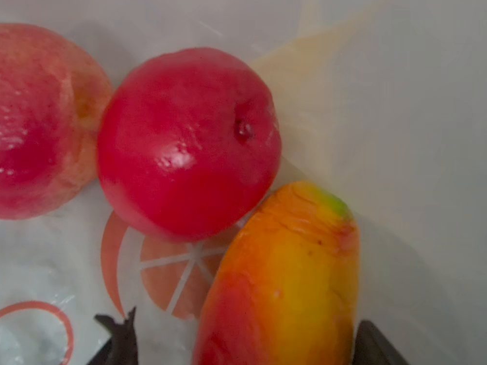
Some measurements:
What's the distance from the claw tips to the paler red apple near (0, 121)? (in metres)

0.093 metres

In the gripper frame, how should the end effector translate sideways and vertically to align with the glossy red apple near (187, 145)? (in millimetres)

left 18 millimetres and up 48 millimetres

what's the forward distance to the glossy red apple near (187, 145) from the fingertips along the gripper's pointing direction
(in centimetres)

2.3 centimetres

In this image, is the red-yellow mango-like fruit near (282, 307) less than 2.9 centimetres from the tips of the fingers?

yes

